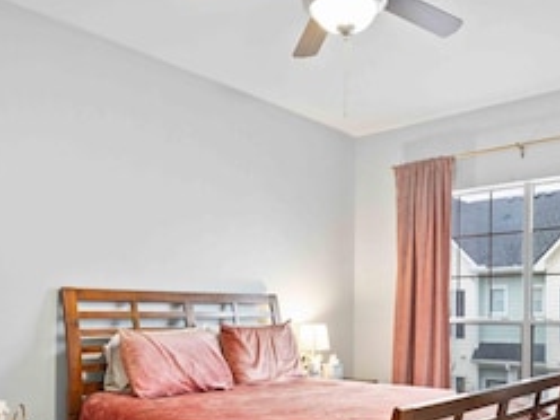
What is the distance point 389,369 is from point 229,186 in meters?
2.08

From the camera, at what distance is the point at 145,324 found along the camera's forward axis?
3837mm

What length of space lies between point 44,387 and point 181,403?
872mm

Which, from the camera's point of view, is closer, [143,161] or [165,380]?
[165,380]

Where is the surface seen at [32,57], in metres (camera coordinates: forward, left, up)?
(3.65, 1.31, 0.77)

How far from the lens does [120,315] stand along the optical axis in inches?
146

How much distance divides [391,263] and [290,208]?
103 cm

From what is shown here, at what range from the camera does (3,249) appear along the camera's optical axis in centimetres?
337

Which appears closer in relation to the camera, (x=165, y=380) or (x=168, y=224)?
(x=165, y=380)

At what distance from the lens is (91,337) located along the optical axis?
140 inches

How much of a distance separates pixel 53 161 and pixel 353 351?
3.00 metres

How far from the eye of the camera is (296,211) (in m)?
5.00

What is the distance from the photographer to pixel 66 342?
3.44 m

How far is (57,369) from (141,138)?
1523mm

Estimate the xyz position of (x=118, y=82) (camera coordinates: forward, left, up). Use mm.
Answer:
(3986, 944, 725)

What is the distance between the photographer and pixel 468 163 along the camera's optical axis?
187 inches

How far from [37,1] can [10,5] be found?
162mm

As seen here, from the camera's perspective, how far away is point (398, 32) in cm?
356

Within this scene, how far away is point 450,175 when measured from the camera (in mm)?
4730

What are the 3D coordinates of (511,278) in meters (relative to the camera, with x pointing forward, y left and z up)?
(4.47, -1.87, -0.56)
